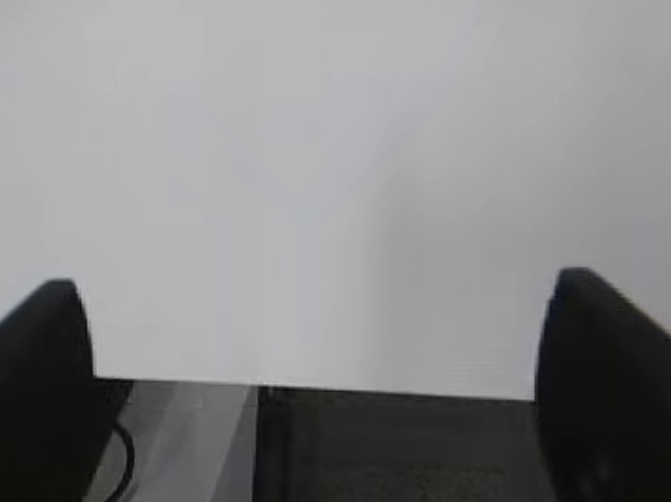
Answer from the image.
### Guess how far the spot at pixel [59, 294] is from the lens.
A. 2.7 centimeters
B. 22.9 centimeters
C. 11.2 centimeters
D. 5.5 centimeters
C

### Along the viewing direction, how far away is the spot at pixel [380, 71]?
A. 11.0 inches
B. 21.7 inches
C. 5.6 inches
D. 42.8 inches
A

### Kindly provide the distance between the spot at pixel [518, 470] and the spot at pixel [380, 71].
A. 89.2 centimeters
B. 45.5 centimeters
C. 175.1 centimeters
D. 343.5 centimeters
A

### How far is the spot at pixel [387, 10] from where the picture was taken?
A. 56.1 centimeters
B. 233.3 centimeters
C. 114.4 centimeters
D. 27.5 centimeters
D

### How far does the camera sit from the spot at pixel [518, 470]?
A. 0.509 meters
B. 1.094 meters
B

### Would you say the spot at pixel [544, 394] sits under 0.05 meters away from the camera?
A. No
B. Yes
A

